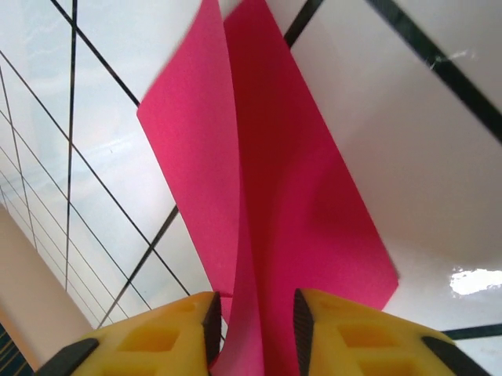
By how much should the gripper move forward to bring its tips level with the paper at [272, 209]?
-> 1.0 inches
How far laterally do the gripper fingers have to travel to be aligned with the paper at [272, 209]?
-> Right 0.2 inches
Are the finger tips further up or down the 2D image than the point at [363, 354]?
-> Up
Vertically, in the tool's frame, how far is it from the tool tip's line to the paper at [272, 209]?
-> Up 0.8 inches
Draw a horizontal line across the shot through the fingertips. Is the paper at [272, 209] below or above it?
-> Above
